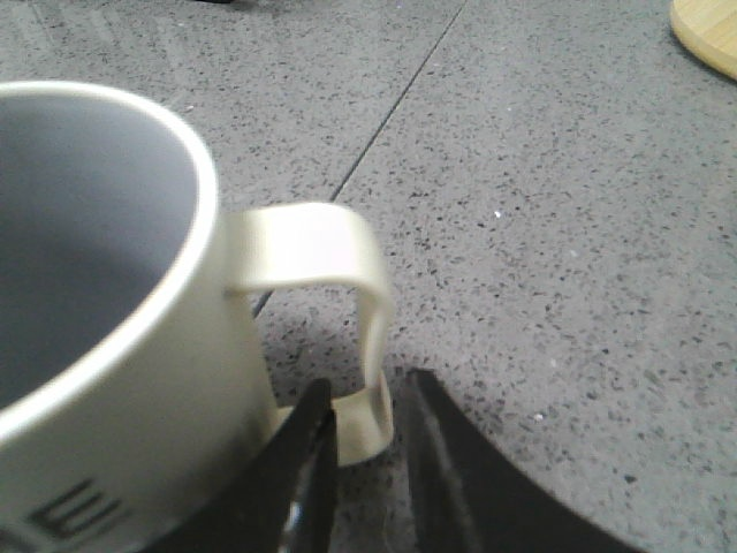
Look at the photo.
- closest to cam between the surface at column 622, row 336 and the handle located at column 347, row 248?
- The handle located at column 347, row 248.
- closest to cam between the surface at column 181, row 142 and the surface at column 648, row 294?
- The surface at column 181, row 142.
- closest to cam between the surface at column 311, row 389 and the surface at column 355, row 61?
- The surface at column 311, row 389.
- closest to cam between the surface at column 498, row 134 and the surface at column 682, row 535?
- The surface at column 682, row 535.
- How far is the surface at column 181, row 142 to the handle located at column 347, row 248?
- 3.1 cm.
